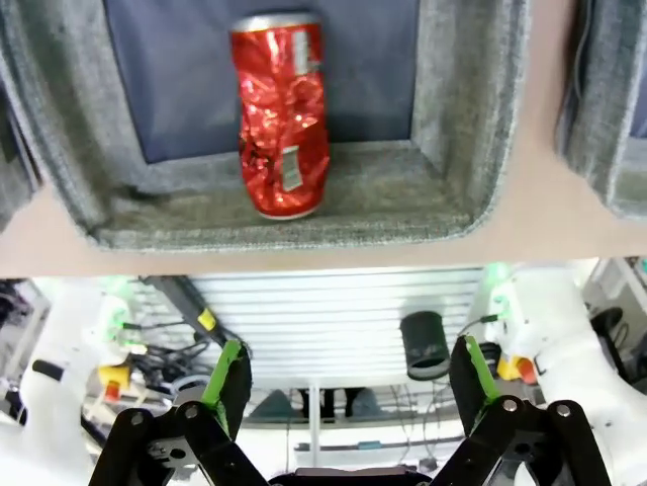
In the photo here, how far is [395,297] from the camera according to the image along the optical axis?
0.605 metres

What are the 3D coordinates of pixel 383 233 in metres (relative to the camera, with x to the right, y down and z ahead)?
(0.038, -0.011, 0.230)

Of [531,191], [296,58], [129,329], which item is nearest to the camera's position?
[296,58]

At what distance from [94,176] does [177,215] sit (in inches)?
2.84

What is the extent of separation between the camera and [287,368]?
76.1cm

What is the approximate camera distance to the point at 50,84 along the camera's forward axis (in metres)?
0.176

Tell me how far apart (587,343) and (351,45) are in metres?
0.491

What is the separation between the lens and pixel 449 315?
639 millimetres

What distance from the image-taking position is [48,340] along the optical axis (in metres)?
0.471

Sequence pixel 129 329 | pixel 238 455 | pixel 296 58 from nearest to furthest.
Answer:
pixel 238 455
pixel 296 58
pixel 129 329

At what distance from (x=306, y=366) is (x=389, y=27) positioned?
67.7 cm

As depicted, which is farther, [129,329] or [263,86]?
[129,329]

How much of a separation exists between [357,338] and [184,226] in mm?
497

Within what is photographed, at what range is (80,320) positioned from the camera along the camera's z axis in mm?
522

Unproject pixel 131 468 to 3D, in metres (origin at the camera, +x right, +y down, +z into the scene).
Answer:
(-0.049, 0.056, 0.074)

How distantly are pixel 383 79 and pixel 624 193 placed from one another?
0.680 feet

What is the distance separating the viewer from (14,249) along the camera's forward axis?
0.335 meters

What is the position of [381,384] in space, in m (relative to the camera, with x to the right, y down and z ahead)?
(0.137, 0.308, 0.815)

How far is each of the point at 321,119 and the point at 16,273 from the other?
0.438 metres

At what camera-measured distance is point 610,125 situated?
0.597 ft

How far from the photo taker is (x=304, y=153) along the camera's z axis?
0.744ft

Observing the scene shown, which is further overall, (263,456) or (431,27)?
(263,456)
